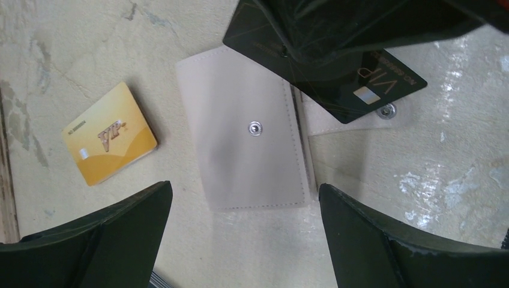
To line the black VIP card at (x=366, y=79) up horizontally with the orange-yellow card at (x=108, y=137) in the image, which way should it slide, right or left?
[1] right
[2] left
2
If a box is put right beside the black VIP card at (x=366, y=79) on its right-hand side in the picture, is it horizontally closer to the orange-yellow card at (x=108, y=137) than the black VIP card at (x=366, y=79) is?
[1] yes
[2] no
2
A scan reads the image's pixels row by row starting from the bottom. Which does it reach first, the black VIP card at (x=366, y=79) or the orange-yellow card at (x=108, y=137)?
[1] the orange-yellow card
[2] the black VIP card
1
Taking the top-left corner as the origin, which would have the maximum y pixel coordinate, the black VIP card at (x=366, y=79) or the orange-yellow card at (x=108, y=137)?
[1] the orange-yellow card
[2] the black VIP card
1
